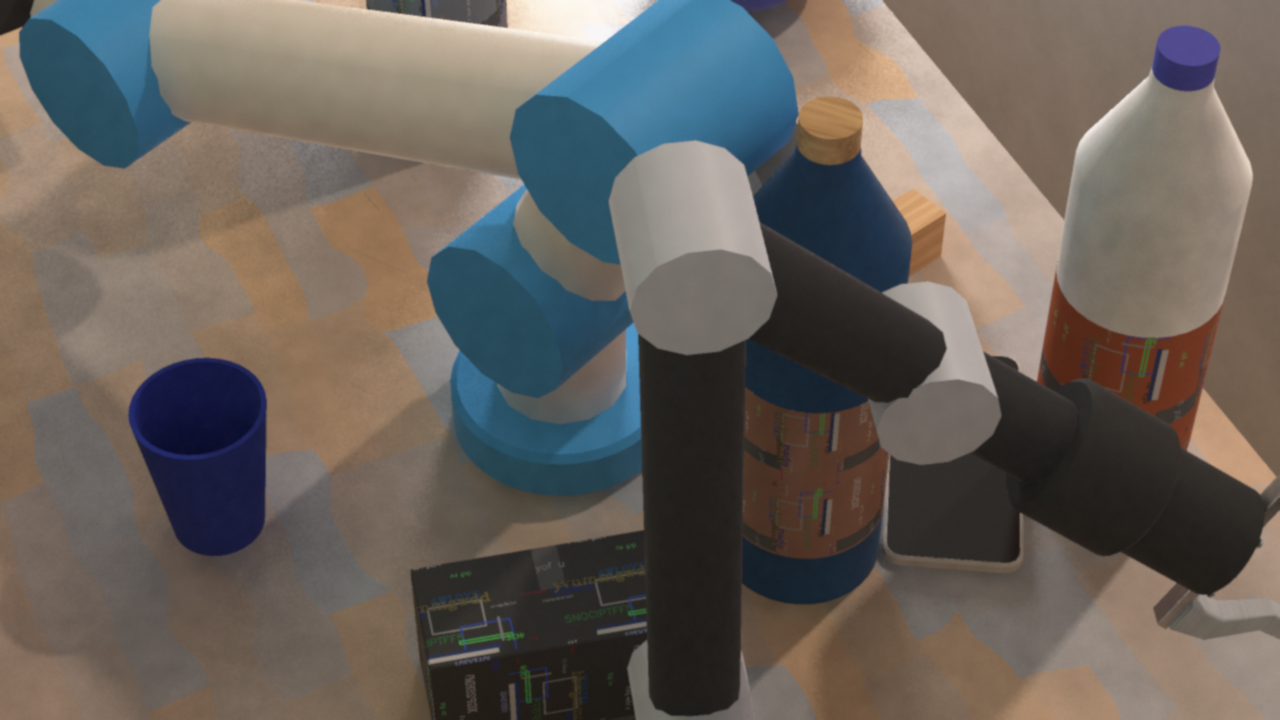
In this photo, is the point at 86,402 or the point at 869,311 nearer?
the point at 869,311

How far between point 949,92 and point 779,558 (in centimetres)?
44.2

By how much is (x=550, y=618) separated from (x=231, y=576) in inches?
8.42

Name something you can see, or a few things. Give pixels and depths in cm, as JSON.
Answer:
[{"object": "cup", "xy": [200, 422], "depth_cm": 137.7}, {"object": "box", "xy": [533, 631], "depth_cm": 124.6}]

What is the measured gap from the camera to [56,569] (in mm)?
1372

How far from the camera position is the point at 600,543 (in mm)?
1285

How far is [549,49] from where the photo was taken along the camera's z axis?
1.24 metres

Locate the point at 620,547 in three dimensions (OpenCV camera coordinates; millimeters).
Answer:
(-10, 96, 1283)

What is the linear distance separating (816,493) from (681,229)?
385mm

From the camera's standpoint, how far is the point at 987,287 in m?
1.52

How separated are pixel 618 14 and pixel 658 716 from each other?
673 mm

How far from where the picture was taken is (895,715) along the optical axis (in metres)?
1.31

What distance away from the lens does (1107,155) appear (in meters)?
1.23

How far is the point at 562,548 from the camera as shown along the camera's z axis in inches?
50.49

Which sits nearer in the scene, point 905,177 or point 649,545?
point 649,545

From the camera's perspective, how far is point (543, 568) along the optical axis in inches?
50.14

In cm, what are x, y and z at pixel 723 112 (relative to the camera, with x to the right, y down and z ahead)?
(4.0, -11.8, 119.4)
